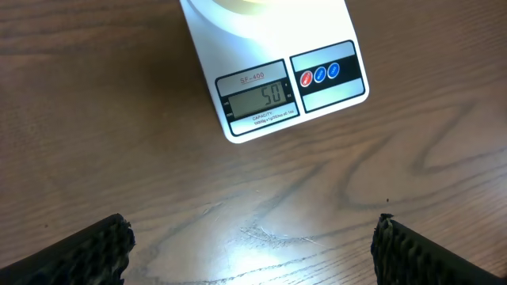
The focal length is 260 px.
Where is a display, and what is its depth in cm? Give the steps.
Pixel: (264, 97)
Edges: (231, 108), (283, 91)
Size in pixels = √((283 - 231)² + (108 - 91)²) = 55 px
Real size ≈ 5.1 cm
Depth = focal length · real size / size in pixels = 260 · 5.1 / 55 = 24.1 cm
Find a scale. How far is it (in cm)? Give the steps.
Pixel: (277, 47)
Edges: (204, 73), (352, 25)
Size in pixels = √((352 - 204)² + (73 - 25)²) = 156 px
Real size ≈ 15.1 cm
Depth = focal length · real size / size in pixels = 260 · 15.1 / 156 = 25.2 cm
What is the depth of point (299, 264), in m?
0.257
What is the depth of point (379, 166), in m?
0.273
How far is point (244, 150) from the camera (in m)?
0.252
